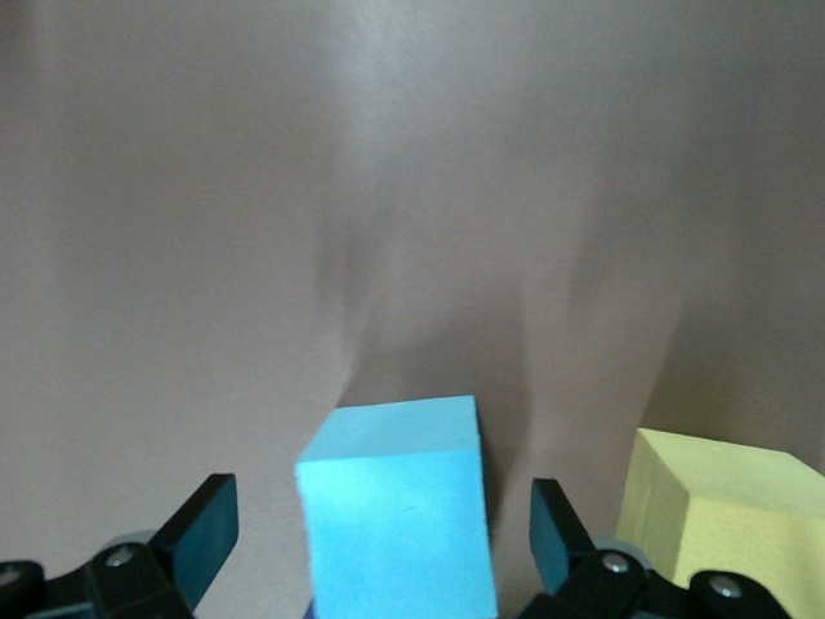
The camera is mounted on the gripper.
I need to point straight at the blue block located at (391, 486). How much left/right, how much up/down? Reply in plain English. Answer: I'd say 0.3cm to the right and 1.1cm up.
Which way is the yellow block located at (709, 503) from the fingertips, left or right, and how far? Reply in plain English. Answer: It comes to 9.8cm to the right.
